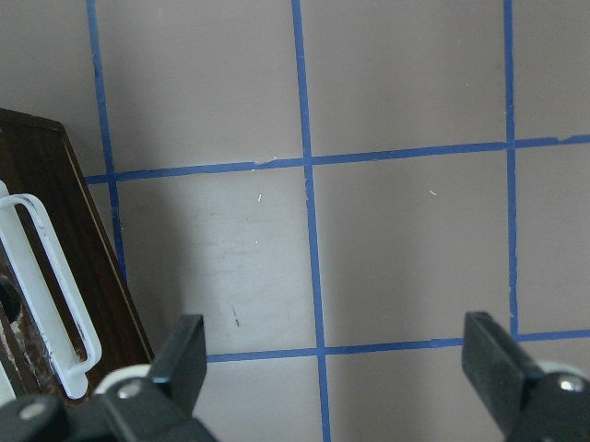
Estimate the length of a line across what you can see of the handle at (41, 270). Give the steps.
Physical size ≈ 17.4 cm
Opposite edges: (11, 195), (87, 381)
Size in the image = √((87 - 11)² + (381 - 195)²) = 201 px
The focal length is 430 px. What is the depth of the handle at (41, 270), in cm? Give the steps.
Depth = focal length · physical size / size in the image = 430 · 17.4 / 201 = 37.2 cm
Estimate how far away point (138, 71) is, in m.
0.50
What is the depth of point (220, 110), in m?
0.51
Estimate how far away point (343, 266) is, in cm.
52.3
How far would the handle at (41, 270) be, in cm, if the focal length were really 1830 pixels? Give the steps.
Depth = focal length · physical size / size in the image = 1830 · 17.4 / 201 = 158.4 cm
